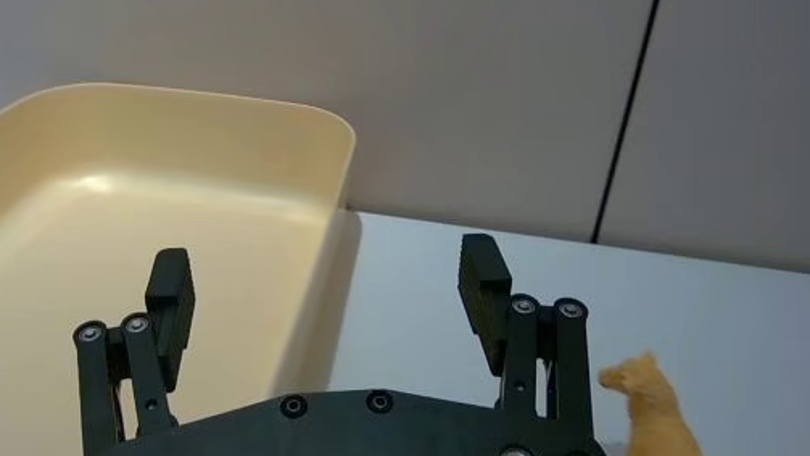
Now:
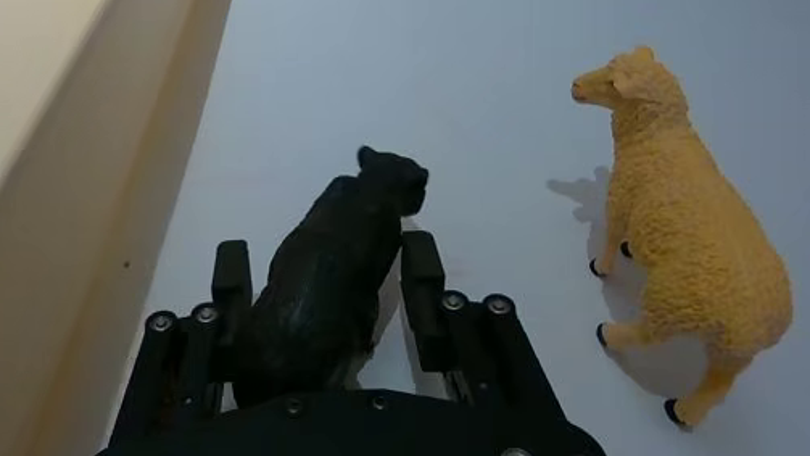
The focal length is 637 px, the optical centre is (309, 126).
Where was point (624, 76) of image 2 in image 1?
[630, 375]
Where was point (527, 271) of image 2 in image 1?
out of view
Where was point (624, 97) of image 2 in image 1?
[630, 391]
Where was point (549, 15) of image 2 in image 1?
[599, 295]
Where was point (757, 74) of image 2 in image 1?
[773, 364]
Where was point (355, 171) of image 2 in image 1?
hidden
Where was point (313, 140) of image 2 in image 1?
[414, 386]
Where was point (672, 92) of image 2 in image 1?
[664, 391]
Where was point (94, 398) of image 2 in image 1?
out of view
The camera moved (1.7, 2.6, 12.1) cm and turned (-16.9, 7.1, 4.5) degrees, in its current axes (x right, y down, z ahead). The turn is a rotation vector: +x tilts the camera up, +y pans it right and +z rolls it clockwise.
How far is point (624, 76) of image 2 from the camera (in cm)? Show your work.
Match in image 1: (630, 375)
Lens distortion: small
With the camera's turn undone = (630, 375) rotated by (16.9, -7.1, -4.5) degrees = (530, 149)
Shift in x = 530 - 624 = -94 px
Pixels from centre = 530 - 309 = 221 px
Depth = (focal length * move right - pixels from centre * move ahead) / shift = (637 * 1.7 - 221 * 12.1) / (-94) = (1082.9 - 2674.1) / (-94) = -1591.2 / (-94) = 16.9 cm
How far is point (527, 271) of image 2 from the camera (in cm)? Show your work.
Match in image 1: out of view, so can't triangulate
Estimated depth: about 20.6 cm
